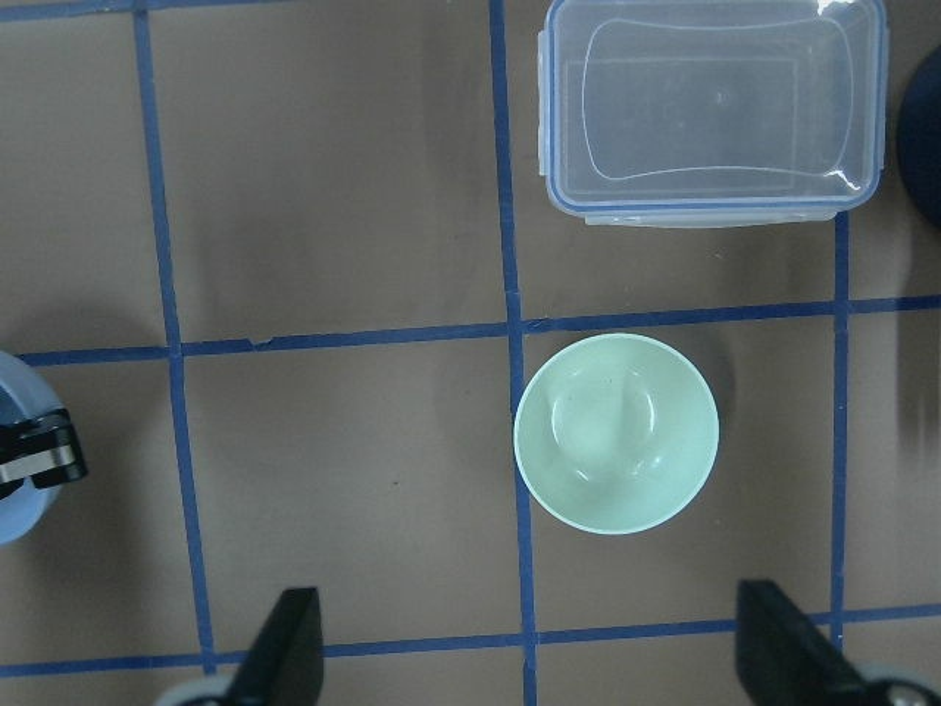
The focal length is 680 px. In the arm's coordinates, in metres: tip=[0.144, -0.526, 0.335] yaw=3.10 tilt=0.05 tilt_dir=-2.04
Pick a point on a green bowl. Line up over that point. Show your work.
Green bowl: at (615, 433)
Where the gripper would land: (485, 406)
Gap right in the image ≈ 0.093 m
Gap up in the image ≈ -0.021 m
Image right, in the arm's axes = (cos(yaw), sin(yaw)) = (cos(3.10), sin(3.10)) = (-0.999, 0.042)
Image up, in the arm's axes = (-sin(yaw), cos(yaw)) = (-0.042, -0.999)
Move = gap right * image right + gap up * image up = 0.093 * (-0.999, 0.042) + (-0.021) * (-0.042, -0.999) = (-0.092, 0.025) m
Goal = tip + move = (0.144, -0.526) + (-0.092, 0.025) = (0.052, -0.501) m
Length of the move = sqrt((-0.092)^2 + 0.025^2) = 0.095 m
Lined up already (within 0.02 m)? 0.095 >= 0.02, so no
